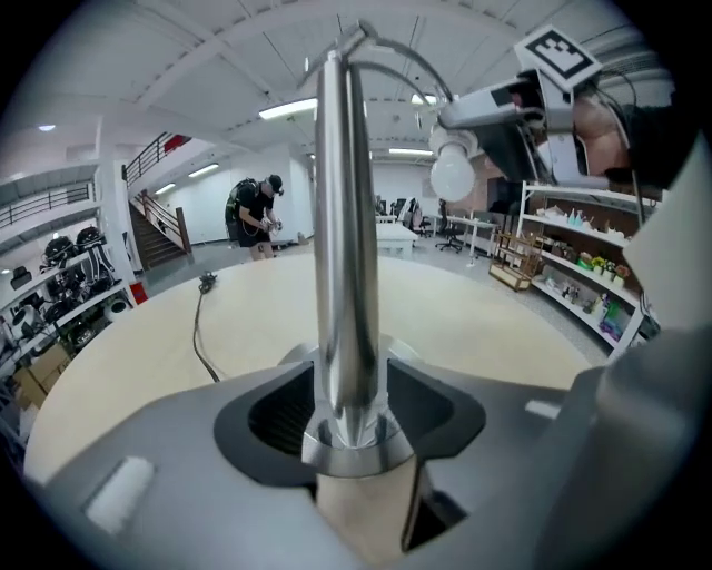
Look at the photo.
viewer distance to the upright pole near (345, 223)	0.2 ft
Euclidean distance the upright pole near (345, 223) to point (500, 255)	12.7 ft
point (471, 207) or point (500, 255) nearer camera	Point (500, 255)
